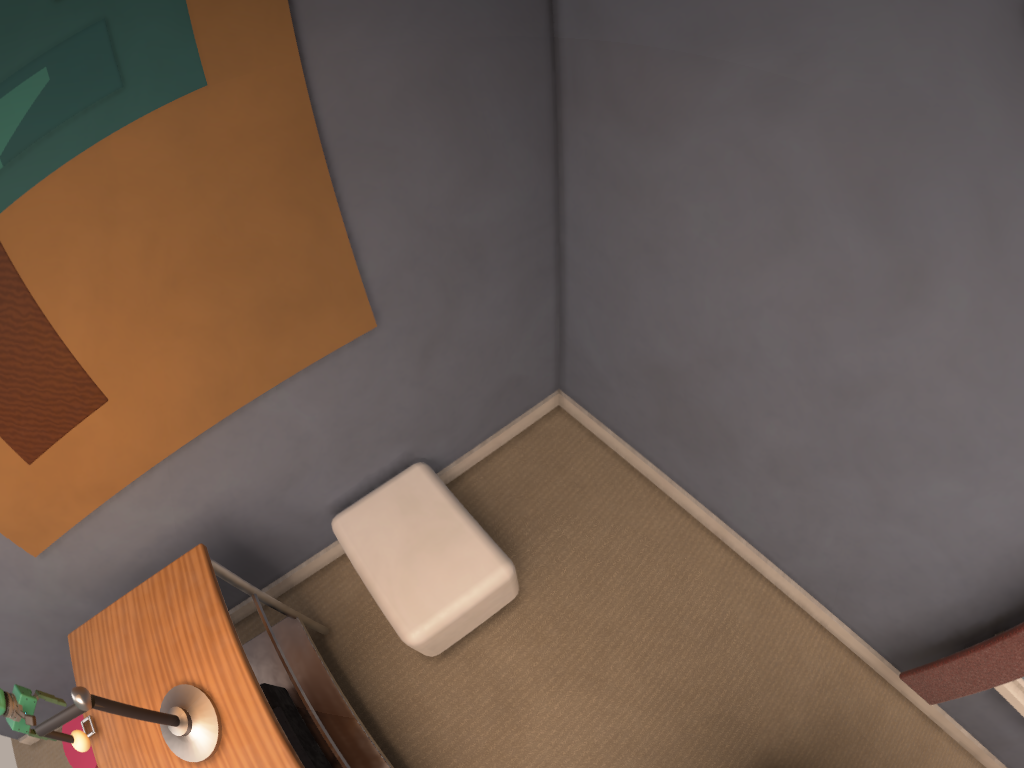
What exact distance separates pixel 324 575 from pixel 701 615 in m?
1.567

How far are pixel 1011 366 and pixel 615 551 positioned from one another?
1526mm

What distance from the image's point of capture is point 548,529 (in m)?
1.781

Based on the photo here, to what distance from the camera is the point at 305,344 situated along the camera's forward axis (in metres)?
1.119

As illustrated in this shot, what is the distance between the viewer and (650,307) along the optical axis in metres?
1.390

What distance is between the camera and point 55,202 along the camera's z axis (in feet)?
1.588

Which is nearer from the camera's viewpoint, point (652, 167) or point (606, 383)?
point (652, 167)

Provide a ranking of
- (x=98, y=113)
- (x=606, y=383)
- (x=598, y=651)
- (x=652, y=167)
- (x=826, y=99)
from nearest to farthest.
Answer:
(x=98, y=113) → (x=826, y=99) → (x=652, y=167) → (x=598, y=651) → (x=606, y=383)

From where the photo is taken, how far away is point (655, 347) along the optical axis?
1.471m

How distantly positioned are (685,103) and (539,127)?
0.491m

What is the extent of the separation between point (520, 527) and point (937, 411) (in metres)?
1.560

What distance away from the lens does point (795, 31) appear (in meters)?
0.558

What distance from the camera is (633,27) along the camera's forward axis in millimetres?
836

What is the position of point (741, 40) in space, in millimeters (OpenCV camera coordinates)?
(498, -745, 664)

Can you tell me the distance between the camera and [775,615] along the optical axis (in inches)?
55.00

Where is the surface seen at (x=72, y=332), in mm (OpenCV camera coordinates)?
(-982, -115, 635)

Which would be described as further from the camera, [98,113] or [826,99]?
[826,99]

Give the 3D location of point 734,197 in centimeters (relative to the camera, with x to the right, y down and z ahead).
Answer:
(54.9, -46.0, 93.1)

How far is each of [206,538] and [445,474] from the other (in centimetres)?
104.4

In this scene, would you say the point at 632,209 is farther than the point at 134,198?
Yes

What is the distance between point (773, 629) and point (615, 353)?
1.309m

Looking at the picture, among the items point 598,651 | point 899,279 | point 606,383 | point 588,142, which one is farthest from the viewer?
point 606,383

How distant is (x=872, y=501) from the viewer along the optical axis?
38.02 inches
